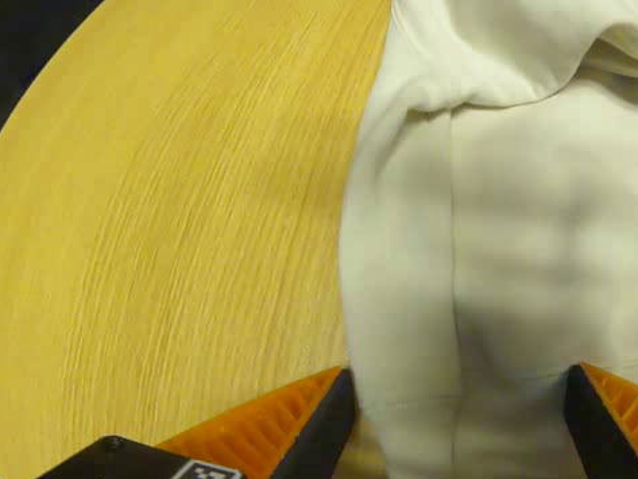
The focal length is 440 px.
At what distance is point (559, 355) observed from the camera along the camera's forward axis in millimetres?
124

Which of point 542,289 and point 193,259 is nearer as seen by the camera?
point 542,289

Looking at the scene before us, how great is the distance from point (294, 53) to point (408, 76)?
0.250 feet

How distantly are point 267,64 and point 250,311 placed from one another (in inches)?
5.92

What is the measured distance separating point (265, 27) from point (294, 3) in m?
0.030

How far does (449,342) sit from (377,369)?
0.027m

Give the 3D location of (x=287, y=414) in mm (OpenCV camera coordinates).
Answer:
(-12, 55, 113)

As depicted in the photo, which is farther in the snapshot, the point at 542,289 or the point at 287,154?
the point at 287,154

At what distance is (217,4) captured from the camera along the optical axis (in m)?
0.270

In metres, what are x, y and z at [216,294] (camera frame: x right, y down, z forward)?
(-0.044, 0.026, 0.177)

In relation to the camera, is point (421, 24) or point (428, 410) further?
point (421, 24)

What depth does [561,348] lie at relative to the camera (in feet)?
0.410

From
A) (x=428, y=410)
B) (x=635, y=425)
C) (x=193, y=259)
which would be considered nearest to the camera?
(x=635, y=425)

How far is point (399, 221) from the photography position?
15.7 centimetres

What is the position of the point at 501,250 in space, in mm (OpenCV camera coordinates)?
(64, 5, 144)

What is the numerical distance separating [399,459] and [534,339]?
0.067 m

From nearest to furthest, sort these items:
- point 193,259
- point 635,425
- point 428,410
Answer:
1. point 635,425
2. point 428,410
3. point 193,259

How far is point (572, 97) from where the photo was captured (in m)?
0.158

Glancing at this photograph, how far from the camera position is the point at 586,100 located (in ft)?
0.512

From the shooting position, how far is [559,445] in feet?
0.377

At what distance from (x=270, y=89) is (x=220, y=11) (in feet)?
0.377

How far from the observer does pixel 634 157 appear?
0.459ft

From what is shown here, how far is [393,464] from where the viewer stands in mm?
127
